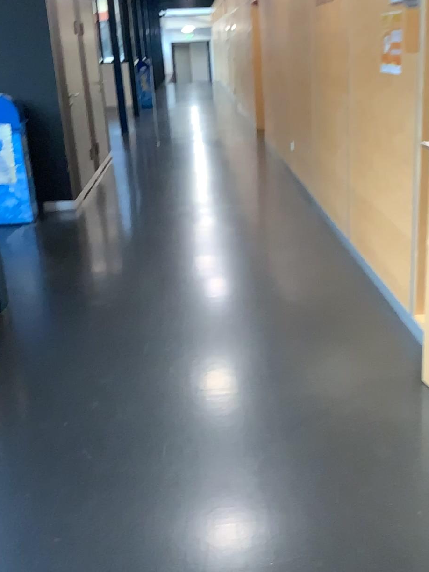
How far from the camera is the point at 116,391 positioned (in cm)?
332

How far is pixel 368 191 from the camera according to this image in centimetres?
447

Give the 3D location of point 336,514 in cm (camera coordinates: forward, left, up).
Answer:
(235, -39, -74)

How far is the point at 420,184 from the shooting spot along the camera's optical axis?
2968 millimetres

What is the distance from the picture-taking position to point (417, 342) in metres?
3.42

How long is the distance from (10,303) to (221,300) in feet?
4.06

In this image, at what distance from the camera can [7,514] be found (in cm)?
248

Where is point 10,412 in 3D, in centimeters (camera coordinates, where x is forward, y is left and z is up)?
(319, 86, -54)

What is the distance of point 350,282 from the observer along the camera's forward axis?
4694mm

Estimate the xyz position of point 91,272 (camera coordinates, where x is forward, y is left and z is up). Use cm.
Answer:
(489, 80, 9)

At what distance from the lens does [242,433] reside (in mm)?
2890

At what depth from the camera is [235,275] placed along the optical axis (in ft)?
15.9

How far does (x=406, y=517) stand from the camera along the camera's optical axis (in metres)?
2.30

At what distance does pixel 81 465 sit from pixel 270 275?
236 centimetres

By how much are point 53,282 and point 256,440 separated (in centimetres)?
230
